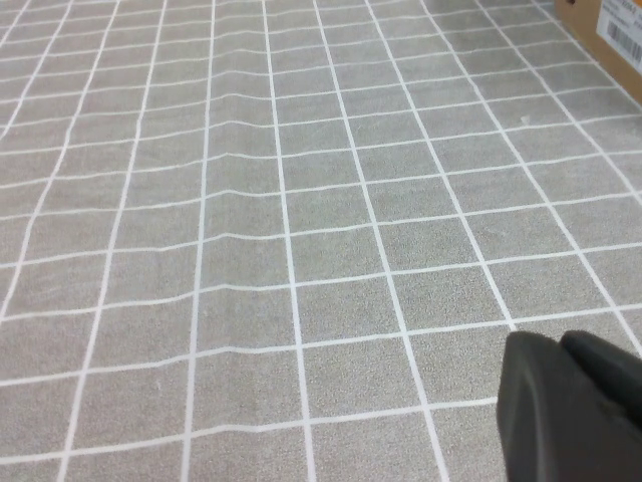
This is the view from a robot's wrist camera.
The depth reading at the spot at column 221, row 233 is 31.4 cm.
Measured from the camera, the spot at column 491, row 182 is 32.4 cm away.
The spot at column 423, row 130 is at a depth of 36.9 cm.
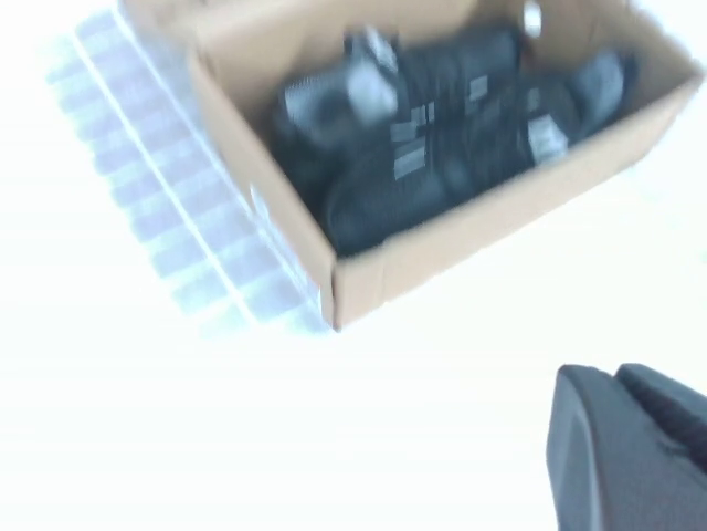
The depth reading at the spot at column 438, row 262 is 50.4 cm.
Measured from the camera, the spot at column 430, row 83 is 53.0 cm away.
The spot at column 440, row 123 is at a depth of 52.3 cm.
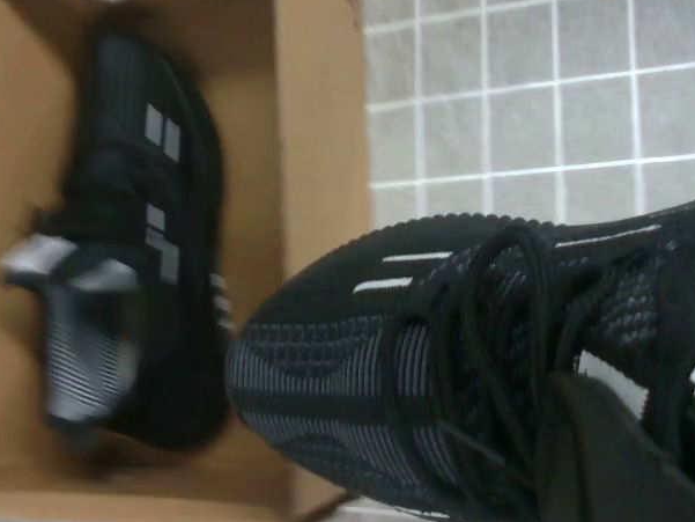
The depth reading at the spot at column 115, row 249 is 41.1 cm.
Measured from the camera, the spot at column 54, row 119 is 45.4 cm away.
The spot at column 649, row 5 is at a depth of 37.2 cm.
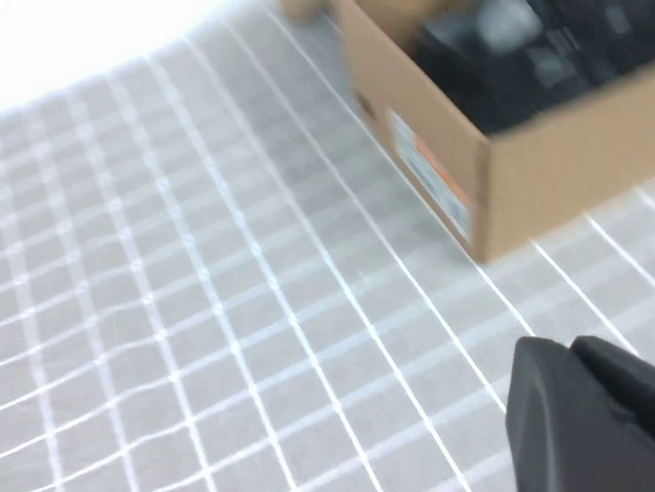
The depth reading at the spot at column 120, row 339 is 48.3 cm.
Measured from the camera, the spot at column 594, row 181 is 44.7 cm away.
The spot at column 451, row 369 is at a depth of 41.4 cm.
